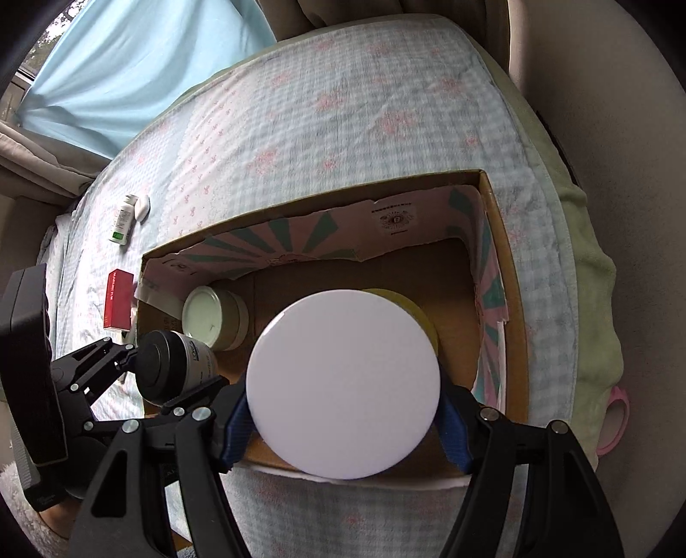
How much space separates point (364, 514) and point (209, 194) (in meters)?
0.451

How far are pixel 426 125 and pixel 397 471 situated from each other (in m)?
0.322

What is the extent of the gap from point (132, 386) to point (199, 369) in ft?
1.193

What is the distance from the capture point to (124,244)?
1.341 ft

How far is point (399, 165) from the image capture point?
0.247 metres

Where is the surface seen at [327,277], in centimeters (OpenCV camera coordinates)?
(-1.5, -1.6, 24.9)

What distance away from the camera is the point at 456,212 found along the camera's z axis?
0.163 metres

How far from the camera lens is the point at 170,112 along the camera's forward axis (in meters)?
0.441

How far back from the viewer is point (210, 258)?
8.89 inches

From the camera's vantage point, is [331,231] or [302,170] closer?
[331,231]

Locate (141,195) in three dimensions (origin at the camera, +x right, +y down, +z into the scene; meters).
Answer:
(-0.418, -0.206, 0.397)

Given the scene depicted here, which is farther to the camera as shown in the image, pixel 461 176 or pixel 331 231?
pixel 331 231

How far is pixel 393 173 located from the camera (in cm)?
24.7

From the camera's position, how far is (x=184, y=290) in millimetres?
263

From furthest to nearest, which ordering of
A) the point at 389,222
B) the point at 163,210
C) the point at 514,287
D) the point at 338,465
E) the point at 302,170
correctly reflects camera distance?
1. the point at 163,210
2. the point at 302,170
3. the point at 389,222
4. the point at 514,287
5. the point at 338,465

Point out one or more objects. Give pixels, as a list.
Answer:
- green striped label [118,235]

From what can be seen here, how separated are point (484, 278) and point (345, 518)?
0.860 ft

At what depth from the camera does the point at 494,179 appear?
0.211 metres
